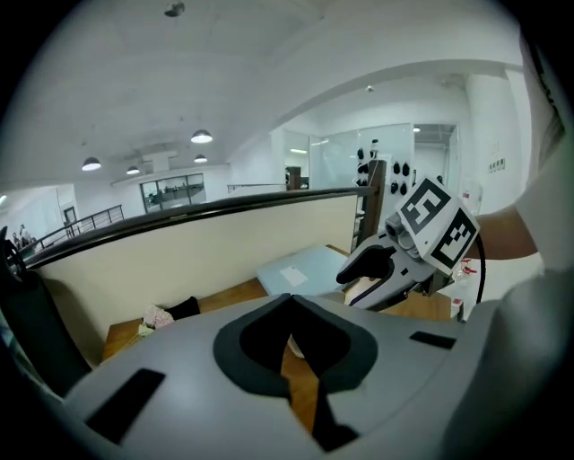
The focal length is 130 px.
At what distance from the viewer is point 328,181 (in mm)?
3862

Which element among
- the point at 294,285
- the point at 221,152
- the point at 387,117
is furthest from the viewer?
the point at 221,152

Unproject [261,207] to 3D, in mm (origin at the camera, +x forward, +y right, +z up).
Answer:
(445, -92, 71)

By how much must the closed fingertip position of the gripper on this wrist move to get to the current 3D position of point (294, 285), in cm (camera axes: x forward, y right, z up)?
(29.0, 1.0, -12.2)

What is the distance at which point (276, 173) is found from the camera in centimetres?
313.4

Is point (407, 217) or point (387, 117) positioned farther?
point (387, 117)

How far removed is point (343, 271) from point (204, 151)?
22.707 feet

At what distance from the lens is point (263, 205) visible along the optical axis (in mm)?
448

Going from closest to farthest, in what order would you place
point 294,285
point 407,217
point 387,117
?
point 407,217 < point 294,285 < point 387,117

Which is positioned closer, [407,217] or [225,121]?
[407,217]

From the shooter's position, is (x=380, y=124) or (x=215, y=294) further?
(x=380, y=124)

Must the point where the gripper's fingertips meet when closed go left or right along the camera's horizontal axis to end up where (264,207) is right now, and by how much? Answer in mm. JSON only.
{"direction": "left", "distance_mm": 92}

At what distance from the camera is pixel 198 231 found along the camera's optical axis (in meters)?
0.344

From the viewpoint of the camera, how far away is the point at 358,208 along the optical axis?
43.35 inches

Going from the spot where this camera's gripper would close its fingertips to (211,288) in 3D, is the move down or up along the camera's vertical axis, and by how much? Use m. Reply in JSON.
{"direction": "down", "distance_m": 0.151}

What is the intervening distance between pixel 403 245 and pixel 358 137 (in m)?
3.777

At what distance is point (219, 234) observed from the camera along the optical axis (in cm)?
38.2

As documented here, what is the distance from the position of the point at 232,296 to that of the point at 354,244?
1.160 metres

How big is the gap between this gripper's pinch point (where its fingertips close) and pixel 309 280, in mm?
333

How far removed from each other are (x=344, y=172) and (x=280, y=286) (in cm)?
372.8

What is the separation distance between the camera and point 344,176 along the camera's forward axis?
338.9cm

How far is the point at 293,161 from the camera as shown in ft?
12.186

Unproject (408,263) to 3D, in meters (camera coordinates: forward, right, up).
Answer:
(0.125, 0.139, -0.041)

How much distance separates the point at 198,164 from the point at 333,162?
5875 millimetres

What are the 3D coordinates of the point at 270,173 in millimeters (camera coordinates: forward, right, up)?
(3322, -474, 1400)

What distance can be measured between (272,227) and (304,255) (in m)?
0.182

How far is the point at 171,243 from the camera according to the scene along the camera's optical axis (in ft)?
0.999
